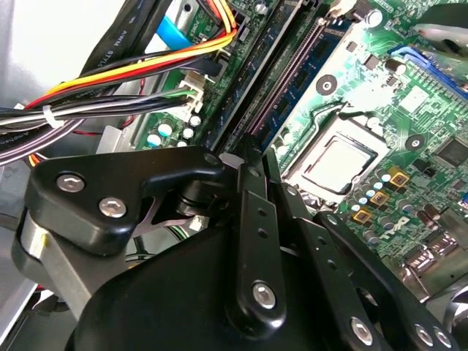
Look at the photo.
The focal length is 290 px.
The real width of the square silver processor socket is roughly 5.4 cm.
